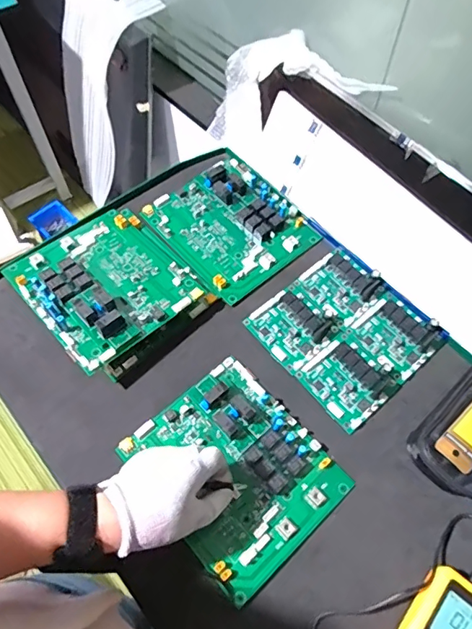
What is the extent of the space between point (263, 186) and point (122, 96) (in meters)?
0.837

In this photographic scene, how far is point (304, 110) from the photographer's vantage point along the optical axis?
989 mm

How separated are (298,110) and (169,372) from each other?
2.283ft

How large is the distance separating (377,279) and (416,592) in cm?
35.0

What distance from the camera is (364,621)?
0.452 metres

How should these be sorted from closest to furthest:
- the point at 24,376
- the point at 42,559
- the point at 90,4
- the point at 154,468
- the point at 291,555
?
1. the point at 42,559
2. the point at 154,468
3. the point at 291,555
4. the point at 24,376
5. the point at 90,4

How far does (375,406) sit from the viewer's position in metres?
0.546

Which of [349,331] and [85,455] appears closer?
[85,455]

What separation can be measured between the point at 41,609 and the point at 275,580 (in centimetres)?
21.6

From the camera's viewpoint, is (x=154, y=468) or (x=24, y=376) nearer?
(x=154, y=468)

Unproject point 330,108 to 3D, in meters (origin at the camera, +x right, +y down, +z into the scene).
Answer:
(0.192, -0.419, 0.951)

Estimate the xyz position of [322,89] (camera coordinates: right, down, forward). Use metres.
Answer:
(0.177, -0.457, 0.950)

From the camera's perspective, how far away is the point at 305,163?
3.348ft

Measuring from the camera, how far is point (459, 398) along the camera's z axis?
51.7cm

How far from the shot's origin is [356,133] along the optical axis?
928 millimetres

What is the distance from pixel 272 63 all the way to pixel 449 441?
0.844 metres

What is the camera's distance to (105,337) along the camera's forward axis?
52.8 centimetres

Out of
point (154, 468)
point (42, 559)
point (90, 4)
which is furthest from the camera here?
point (90, 4)

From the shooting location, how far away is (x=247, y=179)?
0.695 metres

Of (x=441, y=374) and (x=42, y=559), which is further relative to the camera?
(x=441, y=374)

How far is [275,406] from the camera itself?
541mm

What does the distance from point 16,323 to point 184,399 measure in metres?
0.239

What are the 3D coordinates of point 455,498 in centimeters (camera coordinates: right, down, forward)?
(23.6, 19.9, 50.3)
